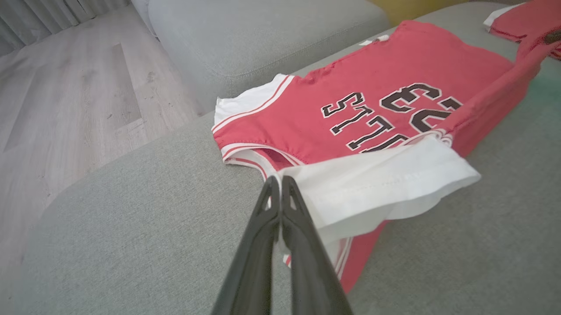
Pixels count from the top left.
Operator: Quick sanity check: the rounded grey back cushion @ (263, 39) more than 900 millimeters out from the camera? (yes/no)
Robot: No
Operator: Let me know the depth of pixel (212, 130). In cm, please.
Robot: 30.5 centimeters
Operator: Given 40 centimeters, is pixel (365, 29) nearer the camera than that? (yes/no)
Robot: No
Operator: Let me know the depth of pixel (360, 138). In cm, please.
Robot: 24.8 centimeters
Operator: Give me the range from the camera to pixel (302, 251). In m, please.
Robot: 0.068 meters
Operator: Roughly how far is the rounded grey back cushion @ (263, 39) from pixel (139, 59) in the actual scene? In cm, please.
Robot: 135.8 centimeters
